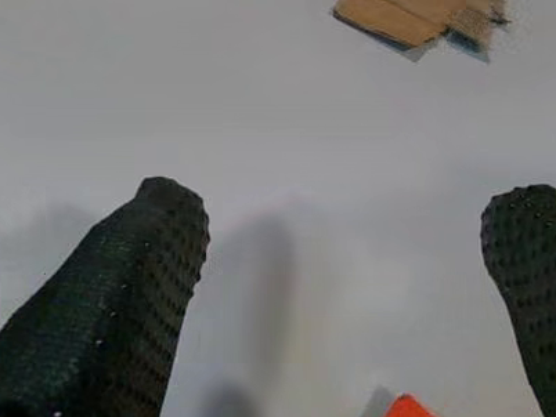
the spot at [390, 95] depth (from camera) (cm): 21.8
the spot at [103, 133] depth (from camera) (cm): 16.6
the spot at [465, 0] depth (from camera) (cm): 26.0
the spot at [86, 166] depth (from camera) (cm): 15.9
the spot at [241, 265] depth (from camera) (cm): 15.6
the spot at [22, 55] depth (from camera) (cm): 17.3
